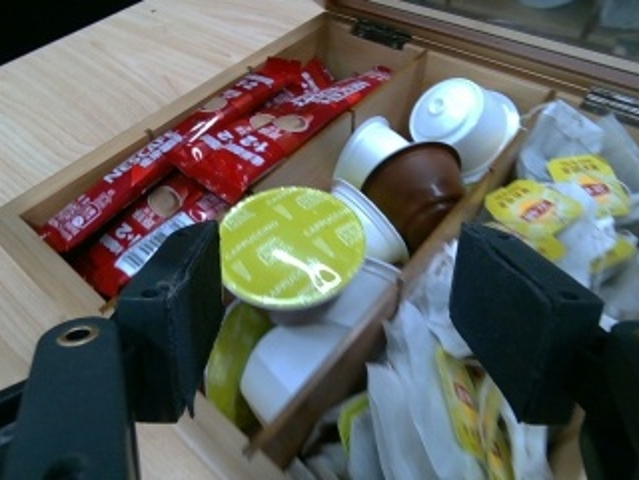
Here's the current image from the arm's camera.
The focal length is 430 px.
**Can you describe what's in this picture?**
A dark two-fingered gripper is held over an open, divided wooden box containing red sachets, drink capsules and tea bags with yellow tags.

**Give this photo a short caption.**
Gripper over a wooden box of hot drink supplies

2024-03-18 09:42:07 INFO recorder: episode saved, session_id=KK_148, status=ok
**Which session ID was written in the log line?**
The session ID in the log line is KK_148.

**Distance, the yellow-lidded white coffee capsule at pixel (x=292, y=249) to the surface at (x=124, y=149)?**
about 105mm

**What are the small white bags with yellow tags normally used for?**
Brewing tea

